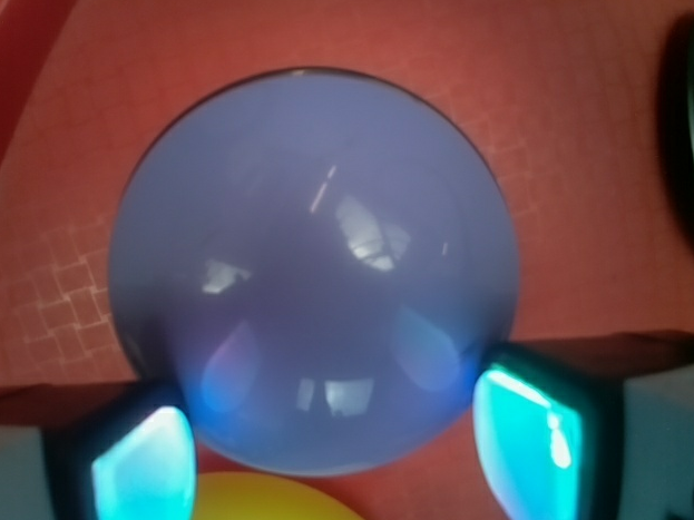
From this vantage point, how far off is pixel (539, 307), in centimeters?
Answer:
About 9 centimeters.
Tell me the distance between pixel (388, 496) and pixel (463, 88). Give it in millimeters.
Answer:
About 107 millimeters.
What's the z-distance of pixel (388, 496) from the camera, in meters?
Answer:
About 0.10 meters.
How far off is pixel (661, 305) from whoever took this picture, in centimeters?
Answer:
About 10 centimeters.
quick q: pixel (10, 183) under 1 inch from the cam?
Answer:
Nope.
